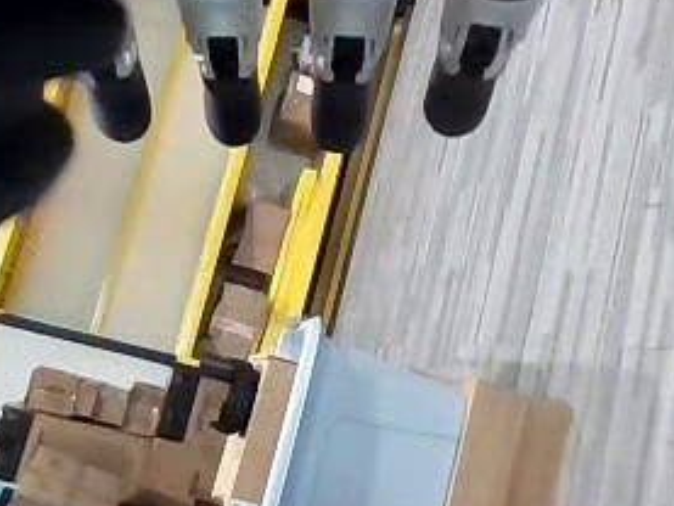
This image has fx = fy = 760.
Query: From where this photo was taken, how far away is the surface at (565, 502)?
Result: 4.1 feet
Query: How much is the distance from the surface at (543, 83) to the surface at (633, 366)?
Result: 2.8 feet
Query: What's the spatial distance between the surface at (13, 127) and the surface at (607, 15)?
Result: 5.7 feet
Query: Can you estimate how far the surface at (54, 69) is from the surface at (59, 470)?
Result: 8.4 feet
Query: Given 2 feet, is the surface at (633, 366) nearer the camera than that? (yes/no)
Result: no
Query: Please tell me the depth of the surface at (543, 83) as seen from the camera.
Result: 6.0 feet
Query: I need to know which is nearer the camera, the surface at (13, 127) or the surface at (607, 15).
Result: the surface at (13, 127)
